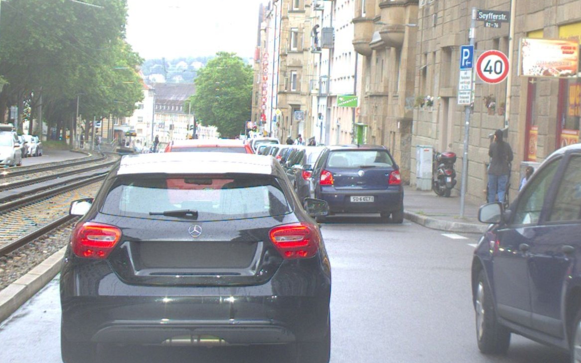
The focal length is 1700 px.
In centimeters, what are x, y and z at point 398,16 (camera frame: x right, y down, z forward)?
(394, -596, 6196)

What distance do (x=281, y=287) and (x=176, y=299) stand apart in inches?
25.8

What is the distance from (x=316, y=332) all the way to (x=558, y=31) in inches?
1006

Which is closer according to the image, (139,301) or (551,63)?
(139,301)

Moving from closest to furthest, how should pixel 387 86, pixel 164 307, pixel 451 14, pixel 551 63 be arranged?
pixel 164 307 → pixel 551 63 → pixel 451 14 → pixel 387 86

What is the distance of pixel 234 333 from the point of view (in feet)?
33.9

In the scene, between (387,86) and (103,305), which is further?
(387,86)

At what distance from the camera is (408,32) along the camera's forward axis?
6099 cm

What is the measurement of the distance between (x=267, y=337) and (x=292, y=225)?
0.70 meters

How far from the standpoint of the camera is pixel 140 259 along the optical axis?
1041 centimetres

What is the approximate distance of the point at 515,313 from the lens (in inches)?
461

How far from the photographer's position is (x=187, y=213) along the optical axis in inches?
410

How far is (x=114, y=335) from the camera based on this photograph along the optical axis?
33.9 feet

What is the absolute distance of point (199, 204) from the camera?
1043 centimetres

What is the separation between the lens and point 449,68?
52.8 metres

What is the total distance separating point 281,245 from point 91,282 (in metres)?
1.19

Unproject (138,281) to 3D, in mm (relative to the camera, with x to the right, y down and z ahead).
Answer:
(-925, 609, 10392)

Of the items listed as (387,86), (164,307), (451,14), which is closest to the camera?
(164,307)

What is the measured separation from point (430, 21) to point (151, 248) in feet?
151

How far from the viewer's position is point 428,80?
5962 centimetres

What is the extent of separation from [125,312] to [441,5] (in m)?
45.5

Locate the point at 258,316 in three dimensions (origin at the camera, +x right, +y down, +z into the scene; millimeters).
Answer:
(-197, 817, 10395)

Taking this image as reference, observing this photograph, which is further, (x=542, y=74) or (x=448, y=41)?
(x=448, y=41)
